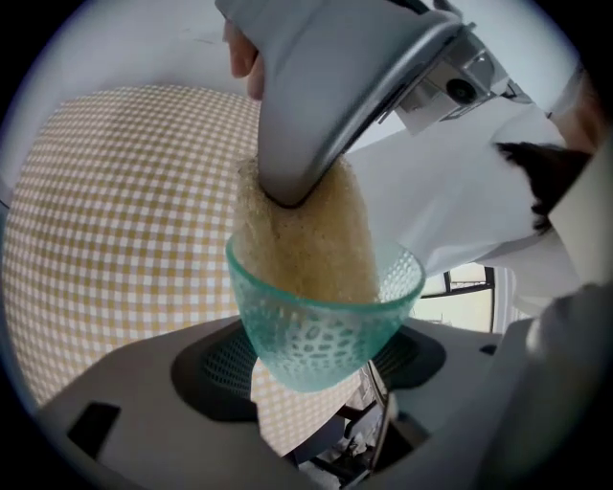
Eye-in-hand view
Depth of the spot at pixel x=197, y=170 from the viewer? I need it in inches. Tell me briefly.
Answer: Approximately 7 inches.
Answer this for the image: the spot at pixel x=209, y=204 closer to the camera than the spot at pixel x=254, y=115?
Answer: yes
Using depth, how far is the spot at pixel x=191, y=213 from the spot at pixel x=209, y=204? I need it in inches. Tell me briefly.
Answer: My estimate is 1 inch.
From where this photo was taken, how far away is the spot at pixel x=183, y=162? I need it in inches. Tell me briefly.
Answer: It's 6 inches away.
